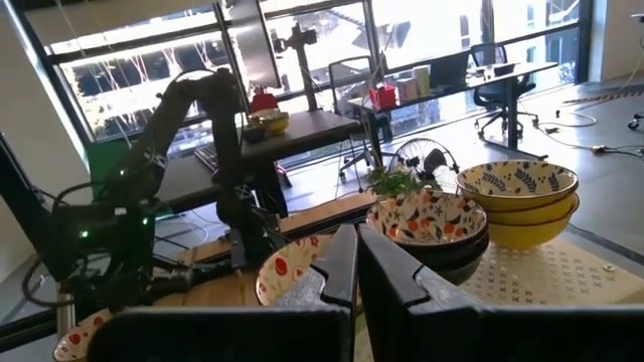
Operator: Length of the straight line joining the point at 150,234 and the point at 48,182, in meters? Return JSON.
Robot: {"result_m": 3.40}
Operator: Which one is less deep in the scene, the point at 371,254 or the point at 59,129? Return JSON.
Robot: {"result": "point at 371,254"}
Operator: Say the depth of the point at 48,182. Answer in meters. Return JSON.
Robot: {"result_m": 3.01}
Operator: Depth of the point at 463,88 from the viewer, in meters? Return JSON.
Robot: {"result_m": 2.73}
Operator: Estimate how far from the lens the point at 507,83 is. Answer in meters. Return JSON.
Robot: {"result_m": 3.16}
